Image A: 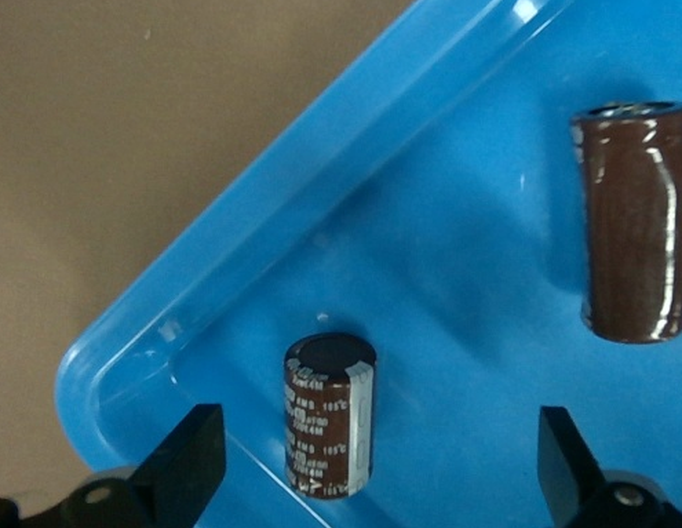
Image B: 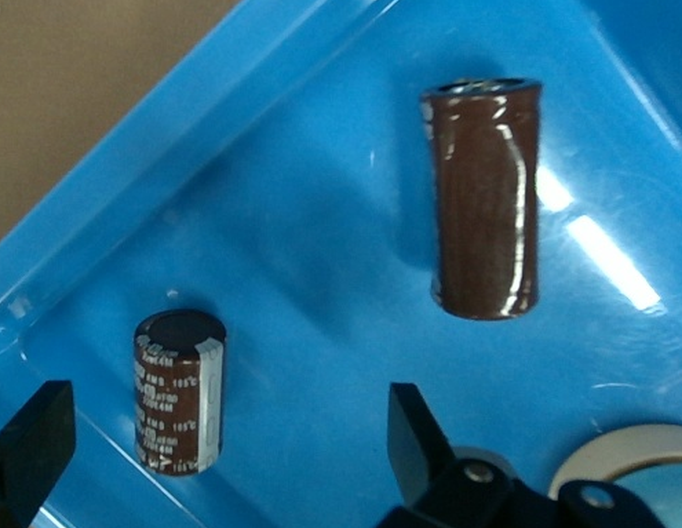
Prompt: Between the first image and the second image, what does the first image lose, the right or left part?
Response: Right.

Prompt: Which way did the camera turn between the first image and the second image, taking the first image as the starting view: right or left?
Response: Right.

